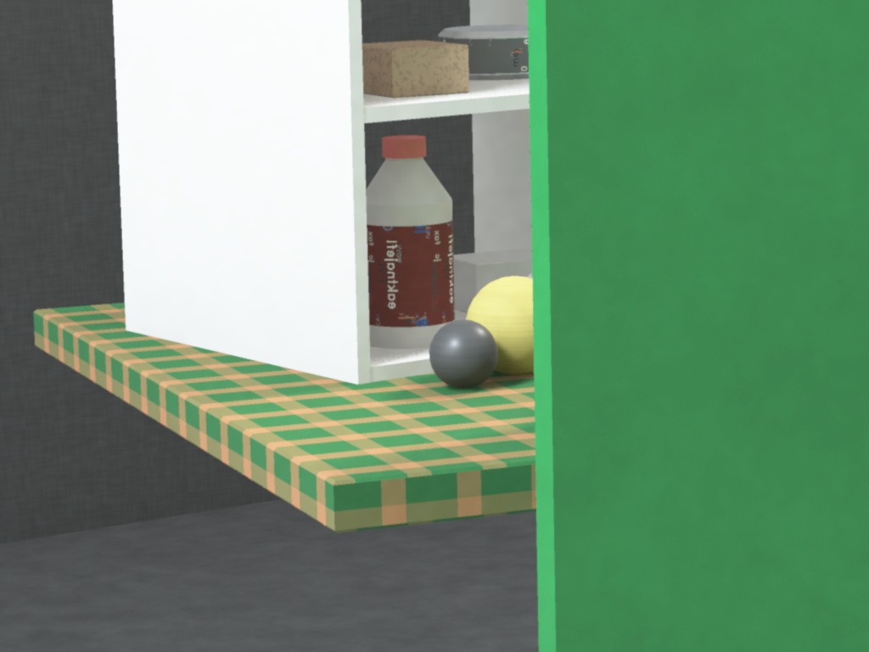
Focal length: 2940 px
Less than 0.9 m between the lens and the box near (415, 69)?
no
Less than 3.3 m between the lens and point (332, 262)?
yes
Less than 1 m between the lens and point (416, 284)?
no
Less than 3 m between the lens and the bottle near (408, 249)?
yes
Less than 1.2 m between the lens and point (126, 249)?
no
Less than 6.6 m between the lens and point (369, 162)?
yes
How far back from the lens is point (426, 320), in metres?
2.01 m
